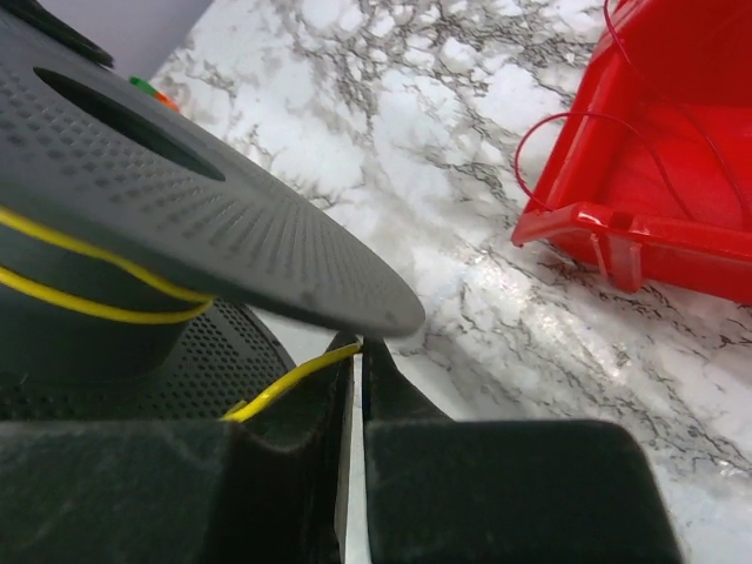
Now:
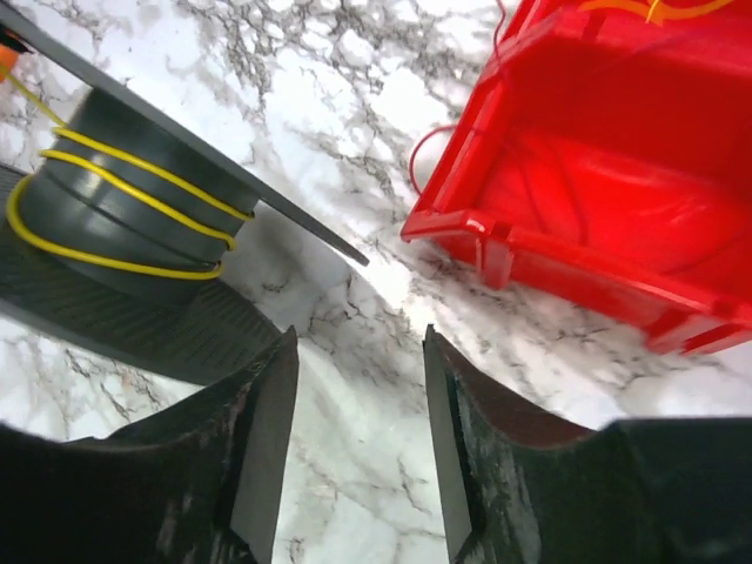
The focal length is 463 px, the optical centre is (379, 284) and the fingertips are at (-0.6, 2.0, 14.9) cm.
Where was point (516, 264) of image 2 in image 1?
[650, 260]
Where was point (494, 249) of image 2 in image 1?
[616, 244]
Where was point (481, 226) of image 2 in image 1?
[595, 219]
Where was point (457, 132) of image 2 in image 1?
[569, 120]
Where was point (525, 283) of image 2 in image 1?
[667, 282]
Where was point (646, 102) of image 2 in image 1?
out of view
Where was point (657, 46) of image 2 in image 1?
out of view
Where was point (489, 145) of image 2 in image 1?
[608, 128]
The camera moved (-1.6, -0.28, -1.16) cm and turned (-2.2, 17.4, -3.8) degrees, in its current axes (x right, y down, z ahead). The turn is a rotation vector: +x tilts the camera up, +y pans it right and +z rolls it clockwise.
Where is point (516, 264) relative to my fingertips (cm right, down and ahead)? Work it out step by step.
Same point in image 1: (650, 260)
Lens distortion: small, but the point shifts too little to triangulate reliably
Depth by eye: about 22.6 cm
Right of the camera = (x - centre x) * depth / focal length = (516 - 379) * 22.6 / 463 = 6.7 cm
Down from the camera = (y - centre y) * depth / focal length = (264 - 284) * 22.6 / 463 = -1.0 cm
From the fingertips = (right, down, depth) - fingertips = (6.7, -1.0, 22.6) - (-0.6, 2.0, 14.9) = (7.3, -3.0, 7.7) cm
Between the fingers? no
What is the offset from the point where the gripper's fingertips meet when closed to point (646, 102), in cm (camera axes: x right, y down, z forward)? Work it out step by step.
Same point in image 1: out of view, so can't triangulate
Depth by eye: about 23.1 cm
Right of the camera: about 13.6 cm
Down from the camera: about -9.2 cm
From the fingertips = (right, down, depth) - fingertips = (13.6, -9.2, 23.1) - (-0.6, 2.0, 14.9) = (14.2, -11.2, 8.2) cm
Between the fingers? no
